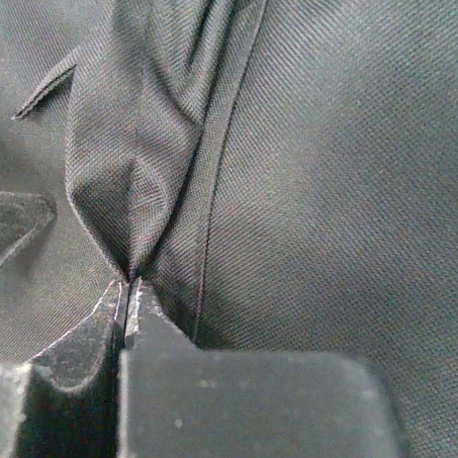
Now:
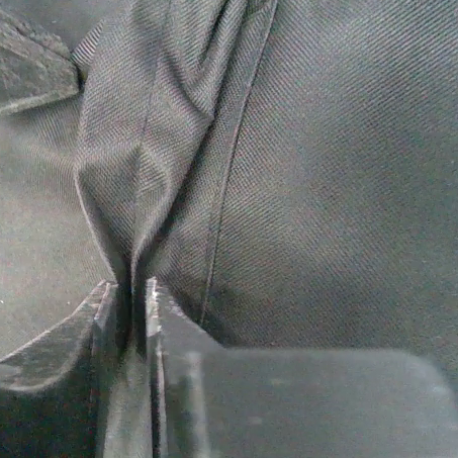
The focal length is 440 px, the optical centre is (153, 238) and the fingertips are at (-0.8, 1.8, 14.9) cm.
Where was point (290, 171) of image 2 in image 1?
[279, 179]
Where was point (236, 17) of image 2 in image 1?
[222, 17]
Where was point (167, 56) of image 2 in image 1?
[152, 62]
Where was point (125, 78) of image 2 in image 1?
[111, 89]
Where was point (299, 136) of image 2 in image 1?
[288, 140]
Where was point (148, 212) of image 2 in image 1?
[144, 226]
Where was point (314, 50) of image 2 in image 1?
[303, 43]
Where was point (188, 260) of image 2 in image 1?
[179, 270]
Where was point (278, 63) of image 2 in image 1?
[265, 60]
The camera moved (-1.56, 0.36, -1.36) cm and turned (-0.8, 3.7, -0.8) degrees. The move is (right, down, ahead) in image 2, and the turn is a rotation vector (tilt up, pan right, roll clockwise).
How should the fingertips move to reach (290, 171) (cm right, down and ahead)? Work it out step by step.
Same point in image 1: (279, 179)
Lens distortion: small
Without the rotation = (279, 179) rotated by (0.8, -3.7, 0.8) degrees = (250, 175)
Shift in x = 250 - 290 = -40 px
Pixels from centre = 250 - 153 = 97 px
Depth = (focal length * move right - pixels from centre * move ahead) / shift = (440 * (-1.56) - 97 * (-1.36)) / (-40) = (-686.4 - (-131.92)) / (-40) = -554.48 / (-40) = 13.9 cm
Right of the camera = (x - centre x) * depth / focal length = (290 - 153) * 13.9 / 440 = 4.3 cm
Down from the camera = (y - centre y) * depth / focal length = (171 - 238) * 13.9 / 440 = -2.1 cm
Offset = (right, down, depth) - fingertips = (4.3, -2.1, 13.9) - (-0.8, 1.8, 14.9) = (5.1, -3.9, -1.0) cm
If I closed now, would that point be between the fingertips? no
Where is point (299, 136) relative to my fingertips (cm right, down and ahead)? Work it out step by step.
Same point in image 1: (288, 140)
Lens distortion: small
Without the rotation = (288, 140) rotated by (0.8, -3.7, 0.8) degrees = (259, 137)
Shift in x = 259 - 299 = -40 px
Pixels from centre = 259 - 153 = 106 px
Depth = (focal length * move right - pixels from centre * move ahead) / shift = (440 * (-1.56) - 106 * (-1.36)) / (-40) = (-686.4 - (-144.16)) / (-40) = -542.24 / (-40) = 13.6 cm
Right of the camera = (x - centre x) * depth / focal length = (299 - 153) * 13.6 / 440 = 4.5 cm
Down from the camera = (y - centre y) * depth / focal length = (136 - 238) * 13.6 / 440 = -3.2 cm
Offset = (right, down, depth) - fingertips = (4.5, -3.2, 13.6) - (-0.8, 1.8, 14.9) = (5.3, -5.0, -1.3) cm
If I closed now, would that point be between the fingertips? no
